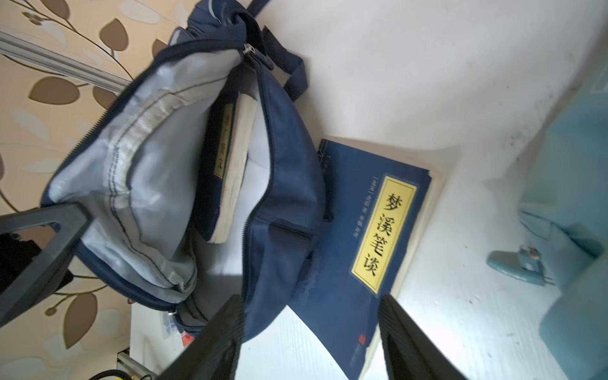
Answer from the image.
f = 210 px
- gripper pushed 9 in where it points... still short of the backpack at <127, 173>? (Y/N)
- N.
- Tell me the sideways offset of the backpack at <127, 173> relative to the end effector.
- 5.6 in to the left to line up with the backpack at <127, 173>.
- In the eye-in-hand camera, how far vertically is the backpack at <127, 173> from the gripper's approach line?
- A correction of 0.9 in up.
